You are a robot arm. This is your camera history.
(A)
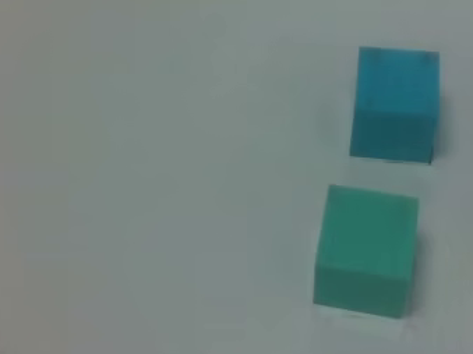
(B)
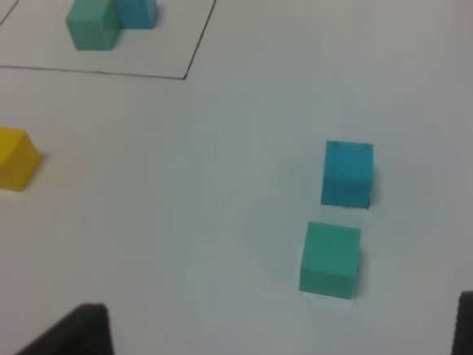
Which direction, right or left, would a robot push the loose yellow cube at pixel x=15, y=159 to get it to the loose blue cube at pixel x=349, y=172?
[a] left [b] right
b
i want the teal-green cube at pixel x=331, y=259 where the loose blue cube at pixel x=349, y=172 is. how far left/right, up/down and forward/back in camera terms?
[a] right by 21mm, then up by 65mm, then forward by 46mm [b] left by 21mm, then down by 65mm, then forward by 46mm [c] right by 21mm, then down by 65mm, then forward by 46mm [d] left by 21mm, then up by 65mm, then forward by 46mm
a
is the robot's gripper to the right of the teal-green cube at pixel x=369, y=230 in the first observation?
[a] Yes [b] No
b
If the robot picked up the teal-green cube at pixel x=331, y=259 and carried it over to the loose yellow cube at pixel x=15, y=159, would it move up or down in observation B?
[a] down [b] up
b
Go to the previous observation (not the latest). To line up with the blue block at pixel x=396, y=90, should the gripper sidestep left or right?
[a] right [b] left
a
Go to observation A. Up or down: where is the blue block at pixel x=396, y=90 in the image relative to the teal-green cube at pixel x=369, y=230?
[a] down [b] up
b
